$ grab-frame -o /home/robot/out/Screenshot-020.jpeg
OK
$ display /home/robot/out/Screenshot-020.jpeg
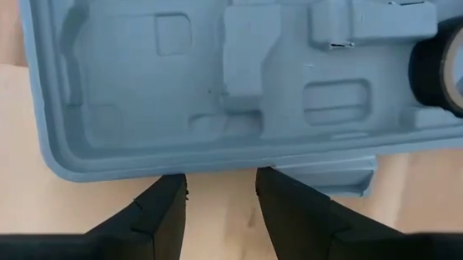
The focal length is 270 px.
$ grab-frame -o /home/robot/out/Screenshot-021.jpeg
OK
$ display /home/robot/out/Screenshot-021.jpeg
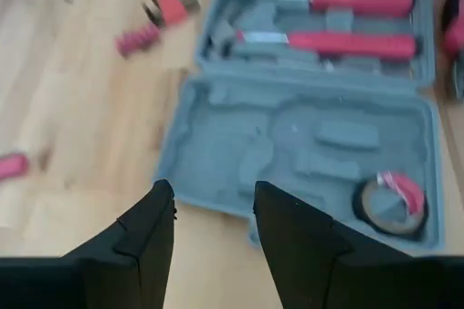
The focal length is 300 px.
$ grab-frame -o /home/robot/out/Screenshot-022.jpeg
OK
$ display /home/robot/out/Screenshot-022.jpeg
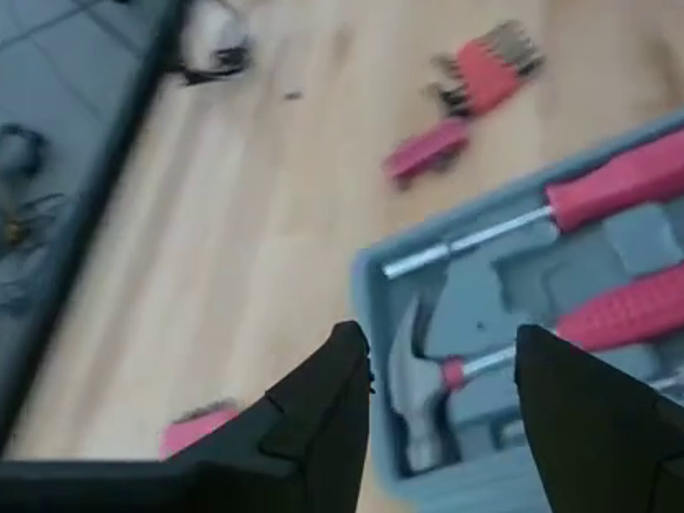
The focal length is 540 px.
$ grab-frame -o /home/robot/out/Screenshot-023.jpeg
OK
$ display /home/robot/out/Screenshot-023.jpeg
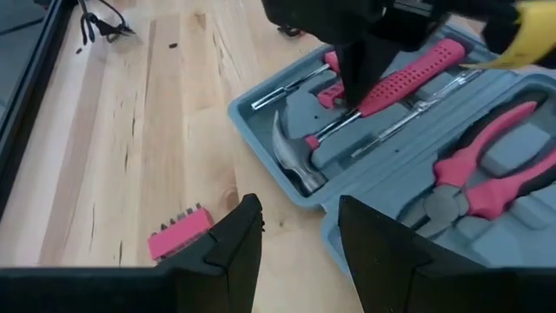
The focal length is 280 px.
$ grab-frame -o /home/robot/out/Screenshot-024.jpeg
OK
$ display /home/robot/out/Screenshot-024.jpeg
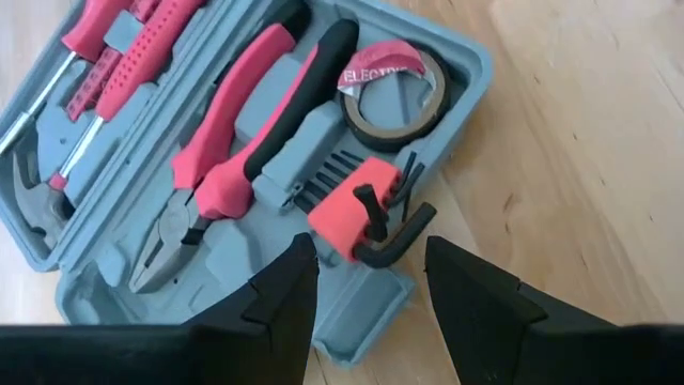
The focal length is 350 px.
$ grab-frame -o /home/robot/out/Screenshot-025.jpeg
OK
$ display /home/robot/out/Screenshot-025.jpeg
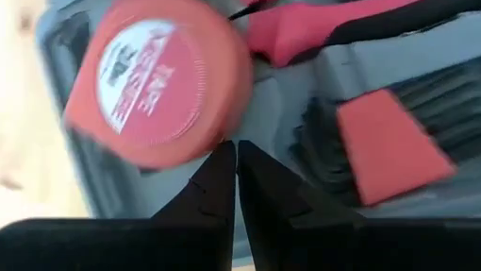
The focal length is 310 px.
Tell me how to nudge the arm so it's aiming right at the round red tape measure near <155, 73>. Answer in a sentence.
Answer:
You point straight at the round red tape measure near <155, 73> after moving 2.6 cm left and 3.1 cm up.
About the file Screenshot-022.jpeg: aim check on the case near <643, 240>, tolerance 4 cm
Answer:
No.
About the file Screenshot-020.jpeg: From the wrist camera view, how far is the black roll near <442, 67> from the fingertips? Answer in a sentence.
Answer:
The distance separating the black roll near <442, 67> from the fingertips is 10.0 cm.
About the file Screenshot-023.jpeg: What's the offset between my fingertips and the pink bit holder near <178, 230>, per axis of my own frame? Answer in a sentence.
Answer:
Reaching the pink bit holder near <178, 230> means the fingers travel 8.7 cm left, 6.8 cm down and 8.4 cm forward.
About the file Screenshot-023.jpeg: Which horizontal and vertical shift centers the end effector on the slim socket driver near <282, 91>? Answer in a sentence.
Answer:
In its own frame, the gripper should go toward the slim socket driver near <282, 91> by 0.8 cm left and 2.7 cm up.
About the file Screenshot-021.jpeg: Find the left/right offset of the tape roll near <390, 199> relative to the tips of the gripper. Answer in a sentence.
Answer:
In the left-right direction, the tape roll near <390, 199> is displaced from the claw by 14.2 cm right.
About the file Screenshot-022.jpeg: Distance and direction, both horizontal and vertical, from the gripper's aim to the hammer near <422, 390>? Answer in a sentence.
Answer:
Lining up the fingers on the hammer near <422, 390> means moving them 0.1 cm left and 7.3 cm down.
